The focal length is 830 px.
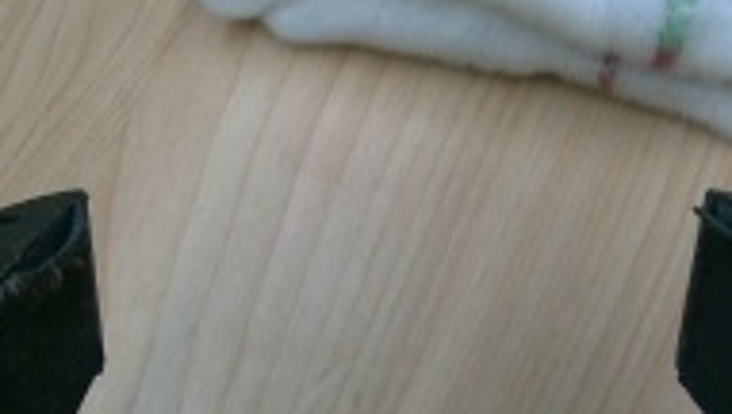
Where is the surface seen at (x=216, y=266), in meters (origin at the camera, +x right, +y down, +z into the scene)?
(-0.031, 0.012, 0.169)

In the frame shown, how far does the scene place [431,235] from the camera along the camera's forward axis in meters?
0.163

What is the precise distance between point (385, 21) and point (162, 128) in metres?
0.055

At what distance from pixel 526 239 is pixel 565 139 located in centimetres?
2.3

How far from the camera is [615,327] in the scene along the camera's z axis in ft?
0.483

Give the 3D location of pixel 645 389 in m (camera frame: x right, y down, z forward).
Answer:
(0.047, 0.031, 0.141)

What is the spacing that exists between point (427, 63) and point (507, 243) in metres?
0.046

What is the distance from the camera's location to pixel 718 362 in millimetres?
93

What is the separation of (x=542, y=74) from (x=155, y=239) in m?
0.087

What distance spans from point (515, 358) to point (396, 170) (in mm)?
46

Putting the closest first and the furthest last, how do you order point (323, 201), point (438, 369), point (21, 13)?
1. point (438, 369)
2. point (323, 201)
3. point (21, 13)

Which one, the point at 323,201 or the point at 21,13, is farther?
the point at 21,13

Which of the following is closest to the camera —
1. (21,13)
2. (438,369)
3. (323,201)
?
(438,369)

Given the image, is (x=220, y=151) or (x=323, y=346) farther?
(x=220, y=151)

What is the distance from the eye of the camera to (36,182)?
7.44 inches

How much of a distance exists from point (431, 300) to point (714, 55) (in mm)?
66

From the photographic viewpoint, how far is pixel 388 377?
15.1 centimetres

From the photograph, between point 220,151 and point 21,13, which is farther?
point 21,13

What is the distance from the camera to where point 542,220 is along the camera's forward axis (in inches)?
6.27

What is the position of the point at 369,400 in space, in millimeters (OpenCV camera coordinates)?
(1, 35, 150)

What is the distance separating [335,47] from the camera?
0.617 ft

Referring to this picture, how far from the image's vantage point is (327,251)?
16.5cm

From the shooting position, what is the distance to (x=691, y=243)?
151 mm
